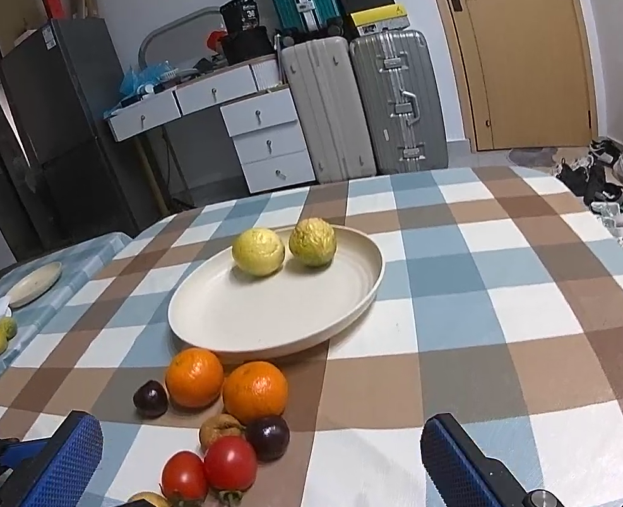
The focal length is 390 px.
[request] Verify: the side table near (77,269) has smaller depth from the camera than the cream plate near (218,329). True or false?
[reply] False.
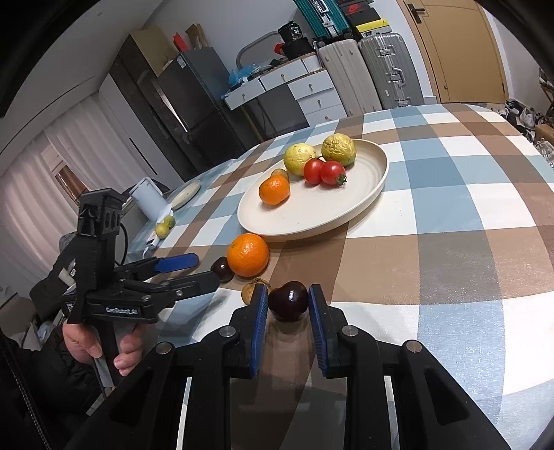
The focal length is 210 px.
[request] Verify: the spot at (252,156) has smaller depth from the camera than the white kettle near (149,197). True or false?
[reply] True.
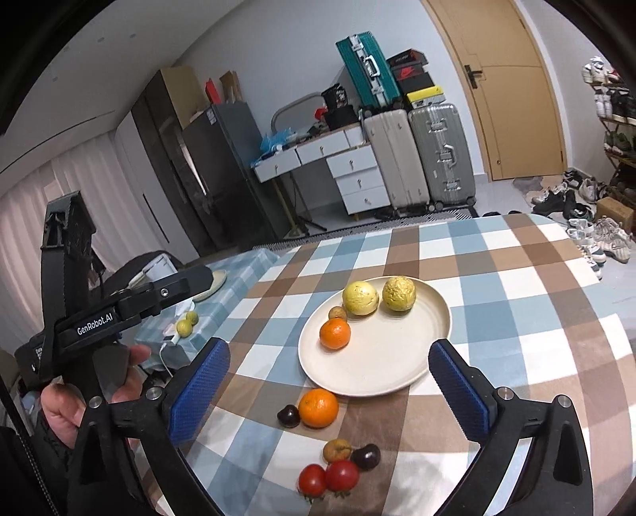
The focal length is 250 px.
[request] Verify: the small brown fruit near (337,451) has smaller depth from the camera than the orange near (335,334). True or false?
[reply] True.
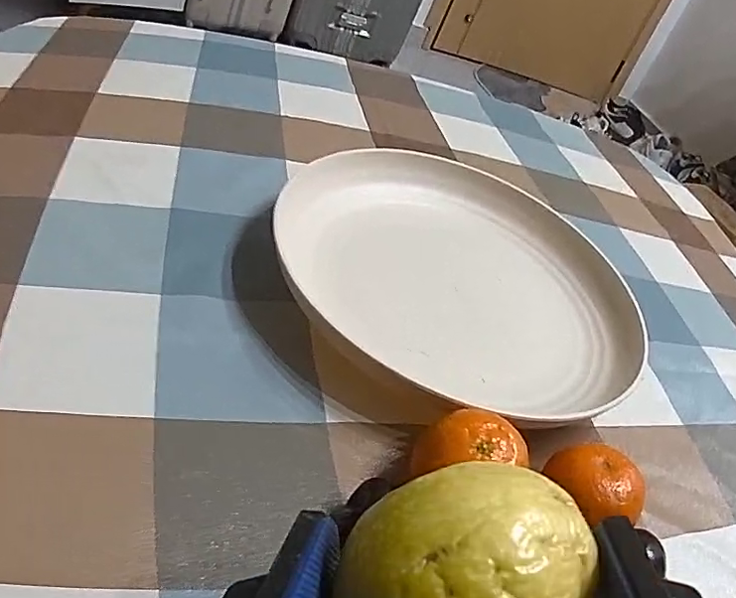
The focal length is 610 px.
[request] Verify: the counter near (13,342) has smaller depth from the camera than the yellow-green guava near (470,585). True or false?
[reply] False.
